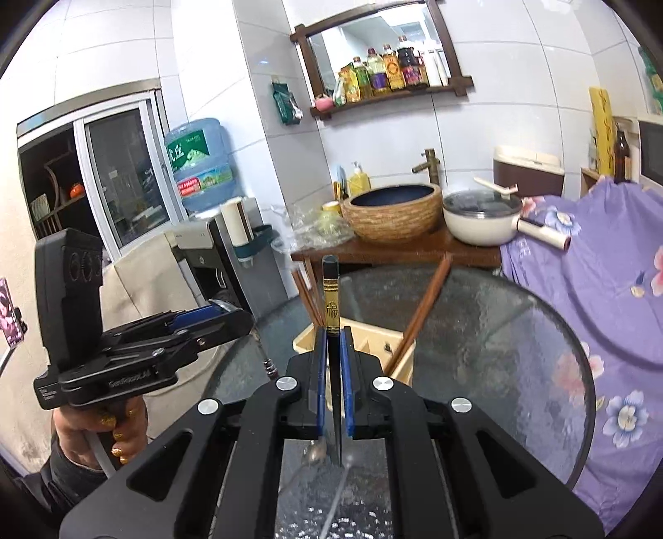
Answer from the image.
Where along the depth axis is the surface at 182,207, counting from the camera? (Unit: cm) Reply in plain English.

The camera is separated from the surface at 182,207 by 111.6 cm.

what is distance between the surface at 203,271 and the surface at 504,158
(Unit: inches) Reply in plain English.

distance from the surface at 203,271 to the surface at 504,158 is roughly 53.3 in

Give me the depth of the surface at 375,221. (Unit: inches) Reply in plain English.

The distance from the camera to the surface at 375,221 is 33.0 in.

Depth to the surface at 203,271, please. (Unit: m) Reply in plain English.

The z-distance from the camera to the surface at 203,271 is 1.105 m.

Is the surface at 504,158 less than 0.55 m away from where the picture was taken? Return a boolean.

false

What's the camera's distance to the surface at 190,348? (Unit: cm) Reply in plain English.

Measured from the camera, the surface at 190,348 is 12.9 cm away.

